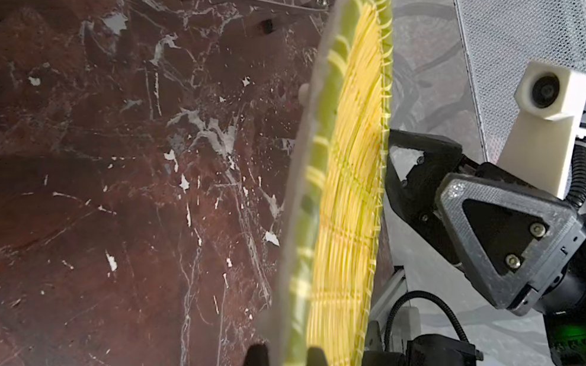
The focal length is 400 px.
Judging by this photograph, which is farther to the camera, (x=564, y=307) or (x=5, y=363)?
(x=564, y=307)

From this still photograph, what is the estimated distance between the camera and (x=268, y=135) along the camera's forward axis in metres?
0.45

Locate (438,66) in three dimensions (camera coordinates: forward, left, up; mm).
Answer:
(757, -283, 215)

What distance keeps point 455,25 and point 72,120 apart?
0.71 metres

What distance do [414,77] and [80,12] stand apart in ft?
2.14

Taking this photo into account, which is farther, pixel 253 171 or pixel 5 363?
pixel 253 171

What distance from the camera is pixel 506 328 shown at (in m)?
0.76

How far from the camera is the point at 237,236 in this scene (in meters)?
0.38

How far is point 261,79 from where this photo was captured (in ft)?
1.46

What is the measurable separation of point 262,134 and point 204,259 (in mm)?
153

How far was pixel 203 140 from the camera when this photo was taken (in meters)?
0.35

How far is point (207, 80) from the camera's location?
1.200 feet

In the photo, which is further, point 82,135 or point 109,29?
point 109,29

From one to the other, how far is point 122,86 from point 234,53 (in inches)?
5.93

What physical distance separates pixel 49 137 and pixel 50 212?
4.1 centimetres

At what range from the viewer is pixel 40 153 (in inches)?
9.11

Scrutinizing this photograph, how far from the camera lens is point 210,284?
34.3cm

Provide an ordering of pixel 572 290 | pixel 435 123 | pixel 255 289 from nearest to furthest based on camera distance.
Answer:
pixel 572 290 < pixel 255 289 < pixel 435 123

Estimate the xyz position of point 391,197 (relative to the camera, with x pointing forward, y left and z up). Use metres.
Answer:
(0.288, -0.071, -0.008)

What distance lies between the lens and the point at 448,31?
0.74 m

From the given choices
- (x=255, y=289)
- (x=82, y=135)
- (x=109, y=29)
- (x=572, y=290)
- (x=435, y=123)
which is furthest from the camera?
(x=435, y=123)

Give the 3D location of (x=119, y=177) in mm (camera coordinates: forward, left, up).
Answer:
(276, 118, 5)

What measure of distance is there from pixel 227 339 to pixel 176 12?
26.8cm
